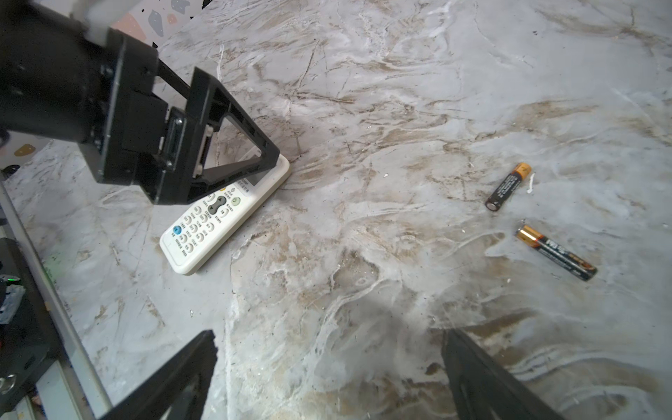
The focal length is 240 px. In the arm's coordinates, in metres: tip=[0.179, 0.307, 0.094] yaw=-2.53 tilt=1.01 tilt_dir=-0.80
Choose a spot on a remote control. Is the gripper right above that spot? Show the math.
Remote control: pixel (213, 217)
Where the gripper would land: (357, 346)
Gap right in the image: about -0.121 m
Gap up in the image: about 0.099 m
Image right, in the arm's axes = (cos(yaw), sin(yaw)) = (cos(-2.53), sin(-2.53)) = (-0.819, -0.574)
Image up, in the arm's axes = (-sin(yaw), cos(yaw)) = (0.574, -0.819)
Move = gap right * image right + gap up * image up = -0.121 * (-0.819, -0.574) + 0.099 * (0.574, -0.819) = (0.156, -0.012) m
Target = tip + move = (0.179, 0.307) + (0.156, -0.012) = (0.335, 0.295) m
Distance to move = sqrt(0.156^2 + (-0.012)^2) = 0.156 m
Lined up (within 0.02 m)? 0.156 >= 0.02, so no
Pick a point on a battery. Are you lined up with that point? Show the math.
Battery: pixel (582, 268)
Where the gripper would land: (357, 346)
Gap right in the image: about 0.143 m
Gap up in the image: about 0.037 m
Image right, in the arm's axes = (cos(yaw), sin(yaw)) = (cos(-2.53), sin(-2.53)) = (-0.819, -0.574)
Image up, in the arm's axes = (-sin(yaw), cos(yaw)) = (0.574, -0.819)
Move = gap right * image right + gap up * image up = 0.143 * (-0.819, -0.574) + 0.037 * (0.574, -0.819) = (-0.096, -0.112) m
Target = tip + move = (0.179, 0.307) + (-0.096, -0.112) = (0.083, 0.195) m
Distance to move = sqrt((-0.096)^2 + (-0.112)^2) = 0.148 m
Lined up (within 0.02 m)? 0.148 >= 0.02, so no
